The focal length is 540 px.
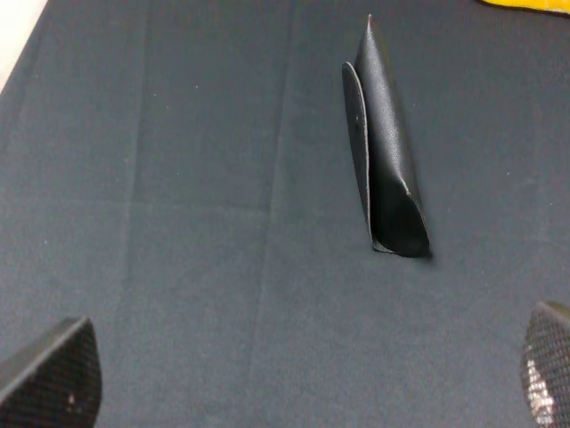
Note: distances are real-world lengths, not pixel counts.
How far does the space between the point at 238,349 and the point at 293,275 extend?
62 millimetres

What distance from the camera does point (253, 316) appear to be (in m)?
0.359

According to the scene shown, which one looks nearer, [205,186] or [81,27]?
[205,186]

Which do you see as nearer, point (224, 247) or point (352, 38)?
point (224, 247)

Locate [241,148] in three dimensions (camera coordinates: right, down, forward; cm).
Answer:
(-3.3, -4.9, 42.8)

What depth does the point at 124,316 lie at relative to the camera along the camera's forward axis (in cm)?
35.5

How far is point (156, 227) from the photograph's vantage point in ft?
1.274

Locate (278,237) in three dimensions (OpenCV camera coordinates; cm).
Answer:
(-0.4, 1.9, 38.9)

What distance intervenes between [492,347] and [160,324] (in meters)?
0.216

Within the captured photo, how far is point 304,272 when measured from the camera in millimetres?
377

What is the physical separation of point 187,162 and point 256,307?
12.8cm

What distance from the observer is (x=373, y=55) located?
1.258 ft

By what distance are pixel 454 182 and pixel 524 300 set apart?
0.102 meters

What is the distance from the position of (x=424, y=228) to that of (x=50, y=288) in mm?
252

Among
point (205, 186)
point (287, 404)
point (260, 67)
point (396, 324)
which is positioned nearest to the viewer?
point (287, 404)

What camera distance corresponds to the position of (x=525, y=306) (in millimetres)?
372

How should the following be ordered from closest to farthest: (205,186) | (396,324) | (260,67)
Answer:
(396,324) → (205,186) → (260,67)

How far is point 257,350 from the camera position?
34.8 cm

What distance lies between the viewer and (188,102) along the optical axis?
17.66 inches

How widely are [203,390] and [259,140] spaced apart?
19.6 cm

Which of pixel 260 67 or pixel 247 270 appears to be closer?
pixel 247 270

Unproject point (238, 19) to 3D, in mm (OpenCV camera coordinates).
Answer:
(-42, -176, 500)

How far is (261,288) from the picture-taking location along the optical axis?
1.211 ft
